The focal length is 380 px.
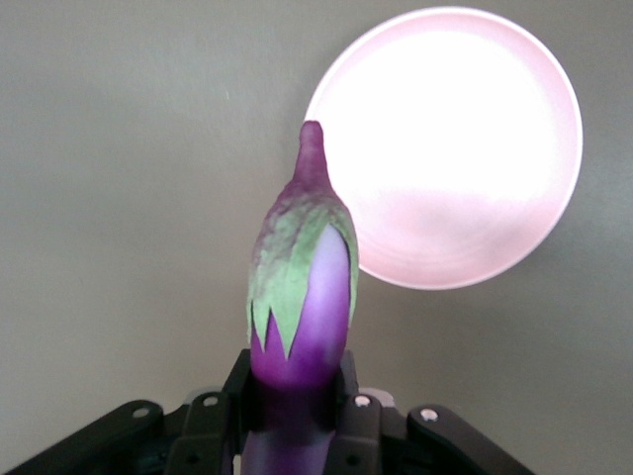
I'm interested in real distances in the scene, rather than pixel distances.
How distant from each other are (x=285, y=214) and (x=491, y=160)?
0.745ft

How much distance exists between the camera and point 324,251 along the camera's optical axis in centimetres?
12.1

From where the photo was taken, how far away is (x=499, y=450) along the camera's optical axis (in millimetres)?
95

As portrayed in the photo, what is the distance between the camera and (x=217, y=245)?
33.7 cm

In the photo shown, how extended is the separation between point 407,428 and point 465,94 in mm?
253

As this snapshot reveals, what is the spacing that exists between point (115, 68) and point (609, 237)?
421 millimetres

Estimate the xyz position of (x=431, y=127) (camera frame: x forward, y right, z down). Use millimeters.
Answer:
(292, 86, -87)

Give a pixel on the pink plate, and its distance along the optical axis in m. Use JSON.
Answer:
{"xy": [445, 148], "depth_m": 0.294}

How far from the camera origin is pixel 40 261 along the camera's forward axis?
0.359 metres

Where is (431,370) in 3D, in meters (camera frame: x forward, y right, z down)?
(0.341, 0.100, 0.115)

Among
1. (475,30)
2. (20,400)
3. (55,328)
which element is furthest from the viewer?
(20,400)

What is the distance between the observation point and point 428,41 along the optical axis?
0.271 metres

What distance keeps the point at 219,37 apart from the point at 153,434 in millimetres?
290

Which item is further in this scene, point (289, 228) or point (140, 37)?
point (140, 37)

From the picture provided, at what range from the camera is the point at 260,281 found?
123 millimetres

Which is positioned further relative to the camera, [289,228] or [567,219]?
[567,219]

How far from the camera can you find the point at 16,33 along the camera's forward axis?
0.314 metres

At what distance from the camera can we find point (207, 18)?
0.297 meters
